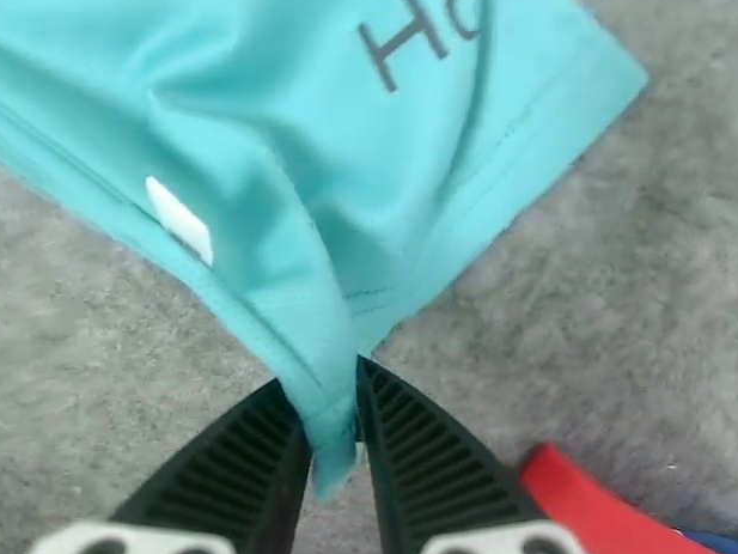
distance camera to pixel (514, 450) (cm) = 18.8
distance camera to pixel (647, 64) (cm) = 15.3
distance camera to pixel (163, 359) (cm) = 16.5
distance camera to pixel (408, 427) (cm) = 10.5
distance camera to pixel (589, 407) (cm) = 18.6
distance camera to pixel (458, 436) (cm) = 10.1
